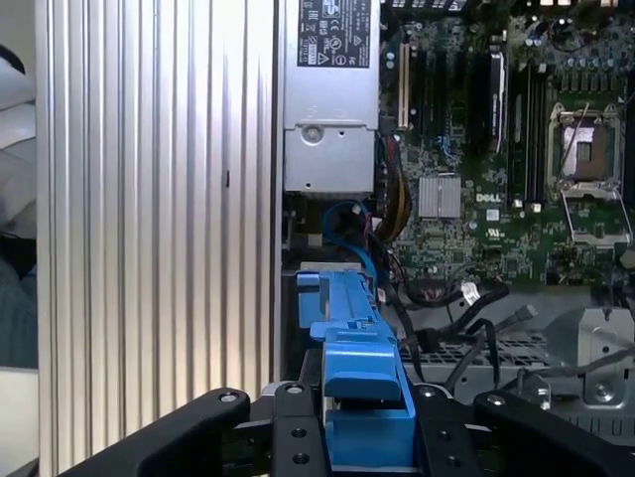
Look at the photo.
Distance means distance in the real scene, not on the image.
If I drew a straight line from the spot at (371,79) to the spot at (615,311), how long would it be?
0.29 m
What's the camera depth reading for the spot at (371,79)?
0.27 m
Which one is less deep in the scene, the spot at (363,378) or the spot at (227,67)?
the spot at (363,378)
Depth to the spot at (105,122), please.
0.44 m
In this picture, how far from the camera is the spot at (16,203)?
0.60 m
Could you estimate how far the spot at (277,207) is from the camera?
0.27 m
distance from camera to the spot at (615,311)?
0.34 m
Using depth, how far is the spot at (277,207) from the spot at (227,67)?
0.25 m
